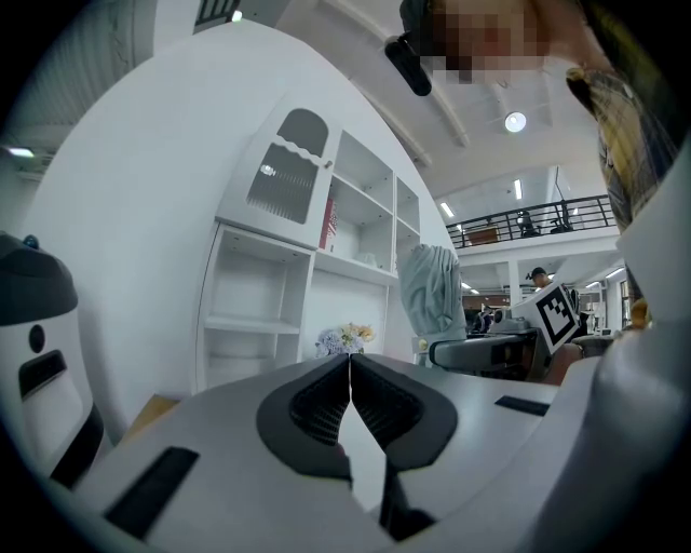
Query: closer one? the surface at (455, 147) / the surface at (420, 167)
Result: That's the surface at (455, 147).
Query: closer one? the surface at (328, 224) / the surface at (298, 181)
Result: That's the surface at (298, 181).
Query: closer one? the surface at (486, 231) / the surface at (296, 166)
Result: That's the surface at (296, 166).
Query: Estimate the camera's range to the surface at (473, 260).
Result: Its depth is about 3.46 meters.
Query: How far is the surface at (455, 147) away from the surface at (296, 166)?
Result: ~5.93 meters
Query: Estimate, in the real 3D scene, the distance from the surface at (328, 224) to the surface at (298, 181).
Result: It's about 0.20 meters.
